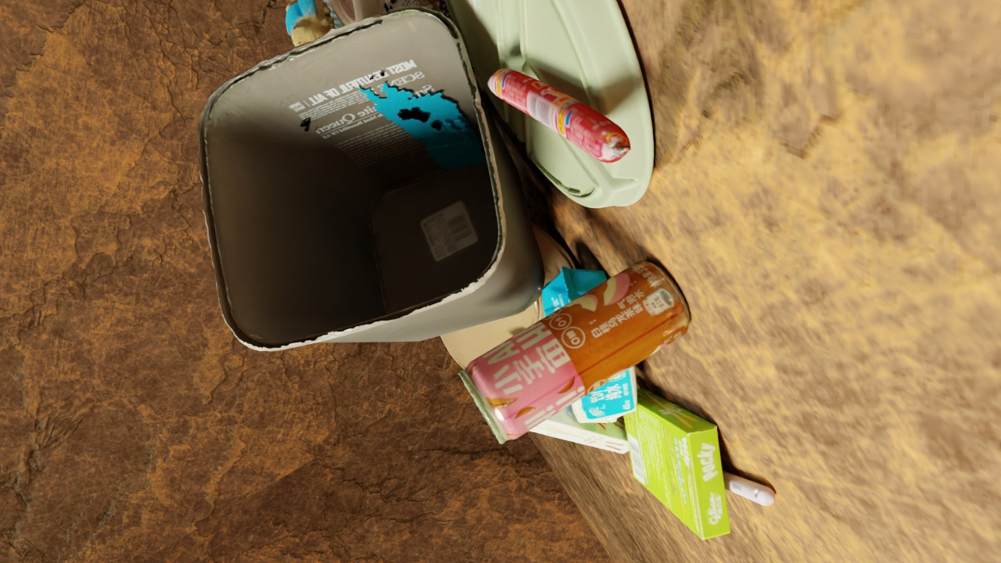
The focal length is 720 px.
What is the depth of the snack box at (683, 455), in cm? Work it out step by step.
Endpoints: (639, 390), (728, 533)
True size ≈ 14.4 cm
Size in pixels = √((728 − 639)² + (533 − 390)²) = 168 px
Depth = focal length × true size ÷ size in pixels = 720 × 14.4 ÷ 168 = 61.7 cm
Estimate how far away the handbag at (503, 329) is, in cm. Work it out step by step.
Endpoints: (559, 243), (458, 365)
True size ≈ 16.2 cm
Size in pixels = √((559 − 458)² + (365 − 243)²) = 158 px
Depth = focal length × true size ÷ size in pixels = 720 × 16.2 ÷ 158 = 73.8 cm
